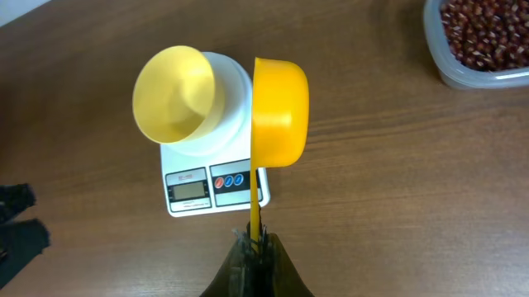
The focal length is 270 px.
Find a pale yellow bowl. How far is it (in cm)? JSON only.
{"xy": [178, 91], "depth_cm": 36.7}
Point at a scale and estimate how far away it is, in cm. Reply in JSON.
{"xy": [207, 161], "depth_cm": 36.2}
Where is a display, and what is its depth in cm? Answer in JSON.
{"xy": [186, 190], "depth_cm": 37.2}
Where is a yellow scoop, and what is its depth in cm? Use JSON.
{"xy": [279, 103], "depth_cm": 13.0}
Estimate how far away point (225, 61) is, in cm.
35.4
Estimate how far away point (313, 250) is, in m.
0.321
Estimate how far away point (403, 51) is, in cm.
31.3
